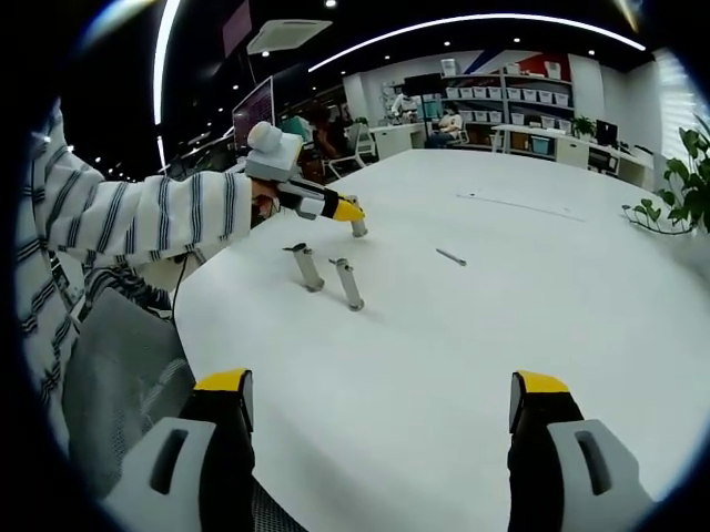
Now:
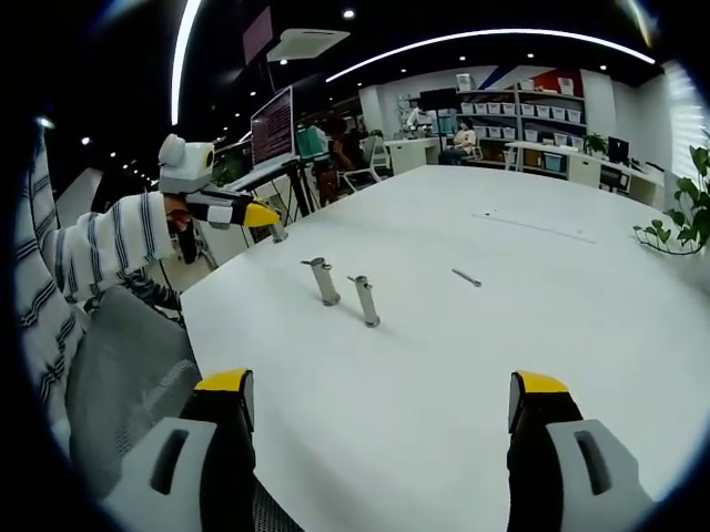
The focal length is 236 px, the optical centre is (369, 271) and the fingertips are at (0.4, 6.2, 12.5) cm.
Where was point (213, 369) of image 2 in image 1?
[211, 369]
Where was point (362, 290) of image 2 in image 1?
[343, 273]
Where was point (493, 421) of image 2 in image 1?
[487, 407]
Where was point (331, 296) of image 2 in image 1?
[314, 282]
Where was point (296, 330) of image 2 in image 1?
[282, 319]
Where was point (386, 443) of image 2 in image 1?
[378, 431]
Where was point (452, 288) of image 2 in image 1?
[438, 268]
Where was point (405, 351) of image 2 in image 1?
[390, 334]
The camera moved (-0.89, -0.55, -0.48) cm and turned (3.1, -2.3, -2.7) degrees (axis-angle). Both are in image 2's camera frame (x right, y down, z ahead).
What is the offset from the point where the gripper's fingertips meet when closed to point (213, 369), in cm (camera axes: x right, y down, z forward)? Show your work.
In image 1: (211, 369)
Lens distortion: too large to triangulate
Depth by eye ≈ 24.0 cm
Right of the camera ≈ -20.6 cm
Down from the camera ≈ 13.0 cm
Offset = (right, down, depth) - fingertips = (-20.6, 13.0, 24.0) - (0.4, 6.2, 12.5) = (-21.0, 6.8, 11.5) cm
If I closed now, would that point be between the fingertips? no
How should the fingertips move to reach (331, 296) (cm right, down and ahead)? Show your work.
In image 1: (314, 282)
Lens distortion: small
Corrected for the turn = (314, 282) rotated by (-3.1, 2.3, 2.7) degrees = (323, 292)
Parallax in x = 323 - 331 = -8 px, too small to triangulate
Depth by eye ≈ 31.1 cm
Right of the camera = (x - centre x) × depth / focal length = (331 - 369) × 31.1 / 236 = -5.0 cm
Down from the camera = (y - centre y) × depth / focal length = (296 - 271) × 31.1 / 236 = 3.3 cm
Offset = (right, down, depth) - fingertips = (-5.0, 3.3, 31.1) - (0.4, 6.2, 12.5) = (-5.4, -2.9, 18.6) cm
If I closed now, would that point be between the fingertips? no
